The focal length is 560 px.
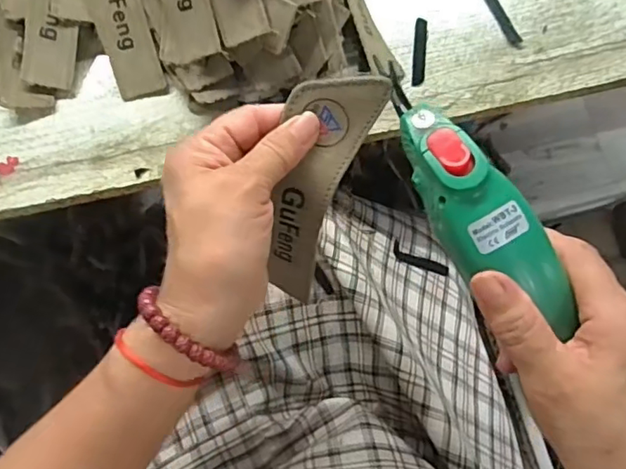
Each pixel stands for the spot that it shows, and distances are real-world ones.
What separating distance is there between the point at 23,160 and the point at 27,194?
2.7 cm

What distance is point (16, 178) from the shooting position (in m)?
0.401

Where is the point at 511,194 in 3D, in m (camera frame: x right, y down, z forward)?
(0.089, -0.018, 0.249)

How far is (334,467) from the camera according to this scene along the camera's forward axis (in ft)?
1.157

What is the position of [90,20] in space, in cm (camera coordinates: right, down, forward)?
(-16.4, -15.7, 40.8)

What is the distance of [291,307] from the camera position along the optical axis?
41.2 cm

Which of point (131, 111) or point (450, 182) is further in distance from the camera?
point (131, 111)

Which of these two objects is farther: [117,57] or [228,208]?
[117,57]

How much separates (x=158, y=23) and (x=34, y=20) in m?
0.092

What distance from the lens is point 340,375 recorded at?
0.435m

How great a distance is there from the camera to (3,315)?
746 mm

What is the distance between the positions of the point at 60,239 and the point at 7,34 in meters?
0.474

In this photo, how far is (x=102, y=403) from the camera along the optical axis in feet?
0.825

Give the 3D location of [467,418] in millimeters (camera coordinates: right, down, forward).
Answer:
(120, 143, 432)

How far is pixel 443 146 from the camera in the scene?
24.7cm

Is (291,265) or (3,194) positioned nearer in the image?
(291,265)

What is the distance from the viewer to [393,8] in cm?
43.9

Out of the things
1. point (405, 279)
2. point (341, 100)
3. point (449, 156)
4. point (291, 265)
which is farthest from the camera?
point (405, 279)

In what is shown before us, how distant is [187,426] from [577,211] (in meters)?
0.663

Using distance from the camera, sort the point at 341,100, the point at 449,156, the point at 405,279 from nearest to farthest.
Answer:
the point at 449,156, the point at 341,100, the point at 405,279

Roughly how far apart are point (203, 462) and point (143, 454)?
0.102 metres

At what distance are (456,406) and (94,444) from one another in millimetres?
279

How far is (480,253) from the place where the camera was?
250 millimetres
